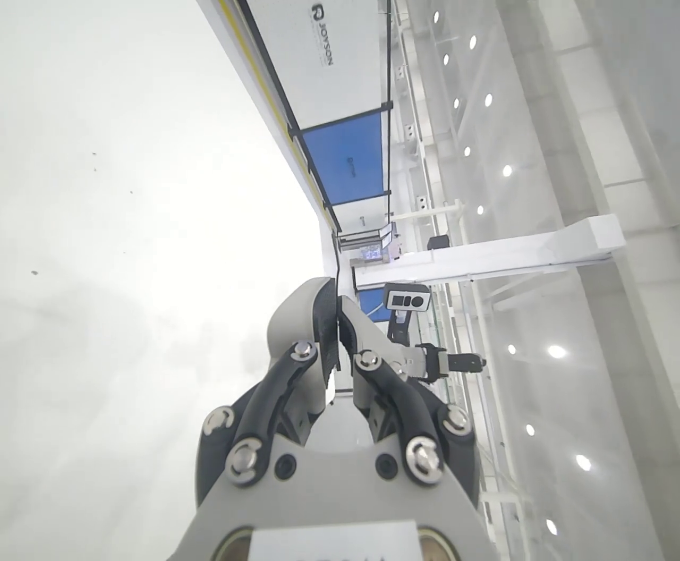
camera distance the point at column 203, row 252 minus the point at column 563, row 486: -2.43 m.
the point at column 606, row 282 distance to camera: 2.15 m.
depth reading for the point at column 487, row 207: 3.71 m.
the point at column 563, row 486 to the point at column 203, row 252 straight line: 4.41 m.
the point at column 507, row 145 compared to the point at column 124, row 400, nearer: The point at column 124, row 400.
